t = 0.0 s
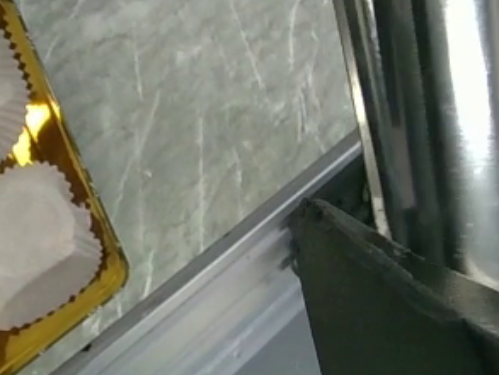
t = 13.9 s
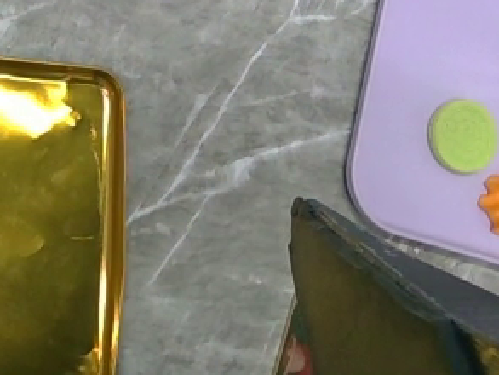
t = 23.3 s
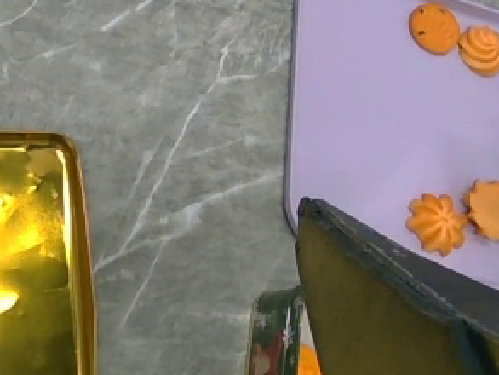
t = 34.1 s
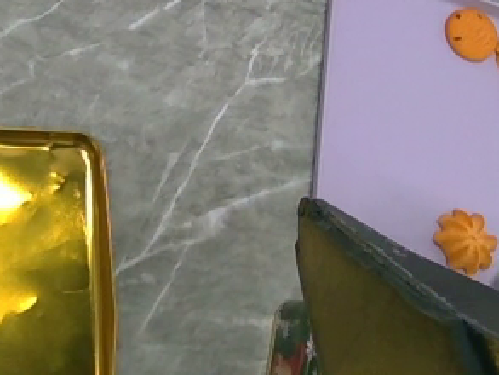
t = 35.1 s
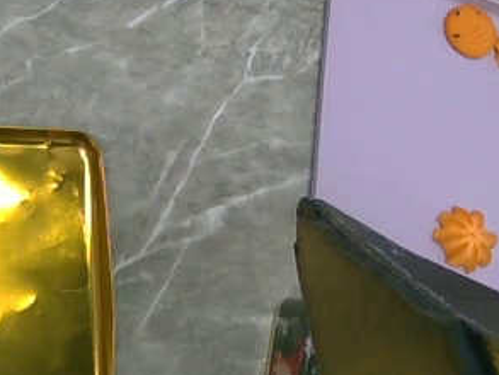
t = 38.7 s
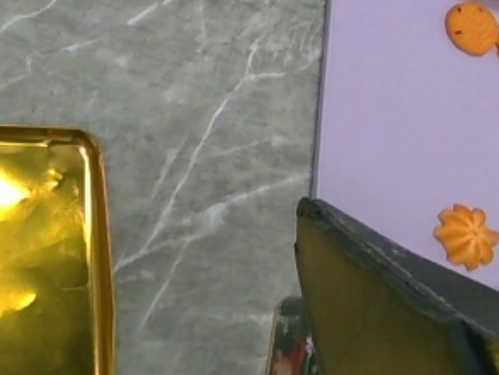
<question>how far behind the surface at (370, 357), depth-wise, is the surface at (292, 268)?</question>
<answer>Around 12.3 inches</answer>
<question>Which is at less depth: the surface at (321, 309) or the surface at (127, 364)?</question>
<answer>The surface at (321, 309)</answer>
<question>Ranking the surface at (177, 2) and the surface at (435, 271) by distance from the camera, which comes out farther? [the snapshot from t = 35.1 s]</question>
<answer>The surface at (177, 2)</answer>
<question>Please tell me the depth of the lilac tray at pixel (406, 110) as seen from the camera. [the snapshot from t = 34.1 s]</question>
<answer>Around 19.1 inches</answer>
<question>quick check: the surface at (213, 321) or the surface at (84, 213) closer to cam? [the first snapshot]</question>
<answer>The surface at (84, 213)</answer>
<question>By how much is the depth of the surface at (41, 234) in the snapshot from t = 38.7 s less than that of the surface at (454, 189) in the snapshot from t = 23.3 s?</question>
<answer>5.8 inches</answer>
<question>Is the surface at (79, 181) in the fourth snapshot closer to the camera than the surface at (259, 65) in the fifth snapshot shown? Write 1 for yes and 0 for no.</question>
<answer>1</answer>
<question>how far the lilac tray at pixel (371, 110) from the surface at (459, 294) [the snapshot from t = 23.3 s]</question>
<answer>Around 15.9 inches</answer>
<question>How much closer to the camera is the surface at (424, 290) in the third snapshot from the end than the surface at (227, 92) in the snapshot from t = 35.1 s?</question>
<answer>13.1 inches</answer>
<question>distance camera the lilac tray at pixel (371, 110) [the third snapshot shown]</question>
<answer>Around 19.3 inches</answer>
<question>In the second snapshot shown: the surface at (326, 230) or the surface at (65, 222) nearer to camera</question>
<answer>The surface at (326, 230)</answer>
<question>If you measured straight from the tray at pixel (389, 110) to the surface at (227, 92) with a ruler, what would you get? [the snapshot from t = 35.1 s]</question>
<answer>Around 4.7 inches</answer>
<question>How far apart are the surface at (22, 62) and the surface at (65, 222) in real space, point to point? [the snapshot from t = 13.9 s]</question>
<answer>Around 3.3 inches</answer>
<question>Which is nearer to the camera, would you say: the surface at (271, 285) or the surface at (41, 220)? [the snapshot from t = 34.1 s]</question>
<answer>The surface at (41, 220)</answer>
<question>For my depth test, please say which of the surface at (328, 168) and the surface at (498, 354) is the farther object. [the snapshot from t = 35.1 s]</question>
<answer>The surface at (328, 168)</answer>
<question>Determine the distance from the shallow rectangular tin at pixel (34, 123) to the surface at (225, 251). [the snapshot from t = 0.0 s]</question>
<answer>Around 7.8 inches</answer>
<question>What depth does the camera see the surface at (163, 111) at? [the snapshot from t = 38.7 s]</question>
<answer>Around 16.0 inches</answer>
